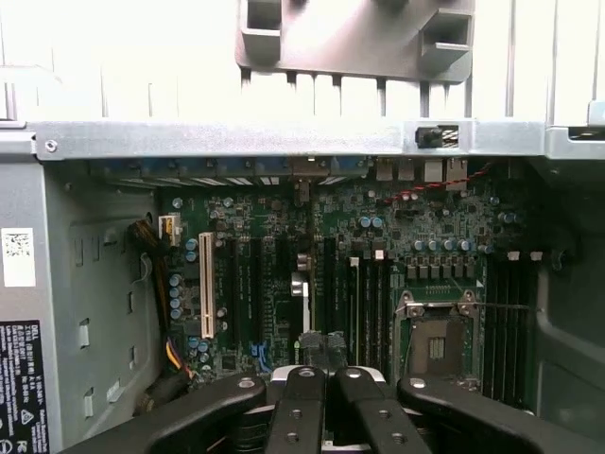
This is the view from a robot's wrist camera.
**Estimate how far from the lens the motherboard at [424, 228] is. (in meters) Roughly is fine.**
Looks like 0.32 meters.

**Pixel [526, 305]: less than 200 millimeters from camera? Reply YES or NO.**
NO

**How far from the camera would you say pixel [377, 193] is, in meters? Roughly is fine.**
About 0.31 meters from the camera.

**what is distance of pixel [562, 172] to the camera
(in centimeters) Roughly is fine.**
Around 25 centimeters.

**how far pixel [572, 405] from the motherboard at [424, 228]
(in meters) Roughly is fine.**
I'd say 0.18 meters.

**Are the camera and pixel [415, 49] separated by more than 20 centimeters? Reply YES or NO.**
YES

